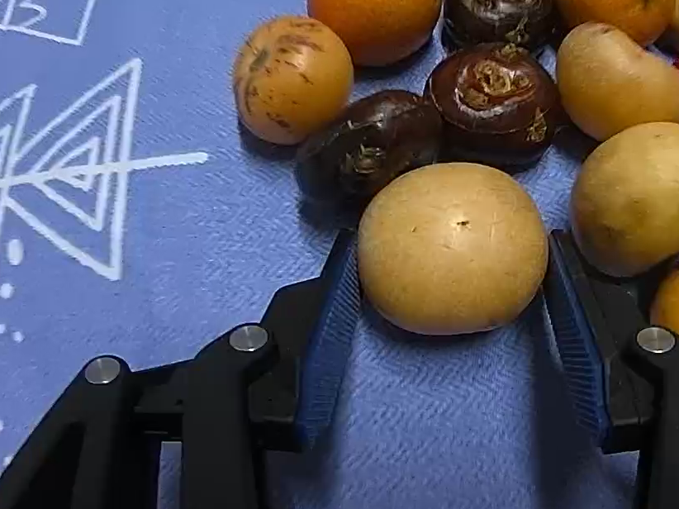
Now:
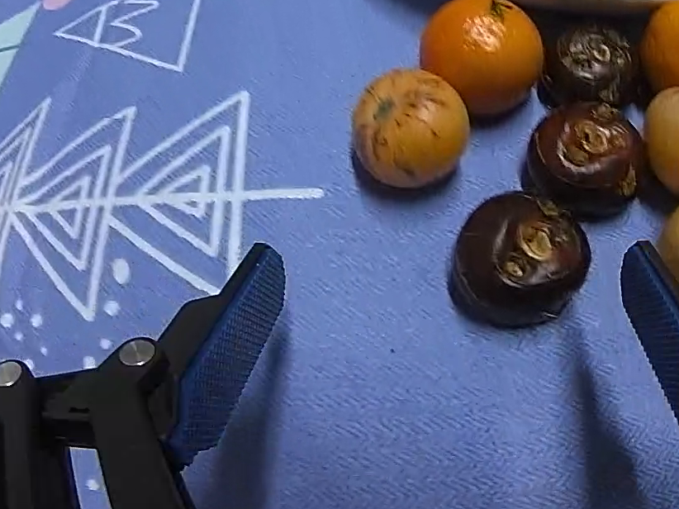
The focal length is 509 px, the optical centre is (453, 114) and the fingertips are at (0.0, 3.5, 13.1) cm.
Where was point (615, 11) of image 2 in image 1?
out of view
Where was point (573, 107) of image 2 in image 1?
[474, 49]
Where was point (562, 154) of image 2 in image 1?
[458, 99]
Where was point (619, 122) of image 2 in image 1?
[526, 62]
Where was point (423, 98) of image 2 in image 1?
[295, 42]
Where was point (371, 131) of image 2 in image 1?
[244, 83]
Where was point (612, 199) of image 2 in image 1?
[521, 147]
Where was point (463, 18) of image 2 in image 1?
out of view
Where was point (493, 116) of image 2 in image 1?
[389, 65]
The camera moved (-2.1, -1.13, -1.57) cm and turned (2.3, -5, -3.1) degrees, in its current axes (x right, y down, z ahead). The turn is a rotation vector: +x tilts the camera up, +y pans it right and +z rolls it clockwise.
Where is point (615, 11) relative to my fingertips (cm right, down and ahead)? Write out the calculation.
Match in image 1: out of view, so can't triangulate
Estimated depth ~ 20.7 cm
Right of the camera ~ 6.9 cm
Down from the camera ~ -4.4 cm
Offset = (right, down, depth) - fingertips = (6.9, -4.4, 20.7) - (0.0, 3.5, 13.1) = (6.9, -7.9, 7.6) cm
Would the fingertips close on that exact spot? no
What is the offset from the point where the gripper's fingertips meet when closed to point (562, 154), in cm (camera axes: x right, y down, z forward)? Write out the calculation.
Match in image 1: (458, 99)
Lens distortion: small
With the camera's turn undone = (458, 99) rotated by (-2.3, 5, 3.1) degrees = (503, 121)
Disparity in x = 503 - 562 = -59 px
Pixels from centre = 503 - 453 = 50 px
Depth = (focal length * move right - pixels from centre * move ahead) / disparity = (509 * (-2.1) - 50 * (-1.57)) / (-59) = (-1068.9 - (-78.5)) / (-59) = -990.4 / (-59) = 16.8 cm
Right of the camera = (x - centre x) * depth / focal length = (562 - 453) * 16.8 / 509 = 3.6 cm
Down from the camera = (y - centre y) * depth / focal length = (154 - 114) * 16.8 / 509 = 1.3 cm
Offset = (right, down, depth) - fingertips = (3.6, 1.3, 16.8) - (0.0, 3.5, 13.1) = (3.6, -2.2, 3.7) cm
Would the fingertips close on that exact spot? no
